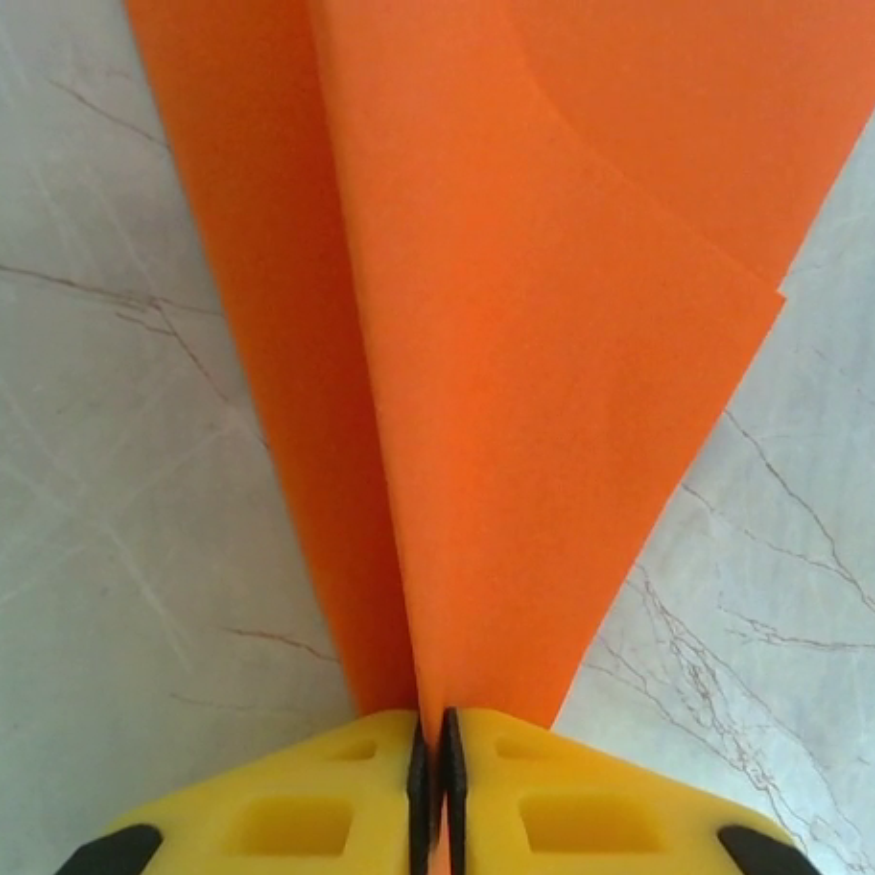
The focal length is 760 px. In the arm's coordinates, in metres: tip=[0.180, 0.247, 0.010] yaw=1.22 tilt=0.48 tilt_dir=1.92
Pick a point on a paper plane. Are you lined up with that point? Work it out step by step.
Paper plane: pixel (532, 346)
Going straight down, the gripper lands at: (432, 739)
Gap right in the picture ≈ 0.012 m
Gap up in the picture ≈ 0.048 m
Picture right, in the arm's axes = (cos(yaw), sin(yaw)) = (cos(1.22), sin(1.22)) = (0.344, 0.939)
Picture up, in the arm's axes = (-sin(yaw), cos(yaw)) = (-0.939, 0.344)
Move = gap right · picture right + gap up · picture up = 0.012 · (0.344, 0.939) + 0.048 · (-0.939, 0.344) = (-0.041, 0.028) m
Goal = tip + move = (0.180, 0.247) + (-0.041, 0.028) = (0.139, 0.275) m
Length of the move = √((-0.041)² + 0.028²) = 0.050 m
Lined up (within 0.02 m)? 0.050 ≥ 0.02, so no
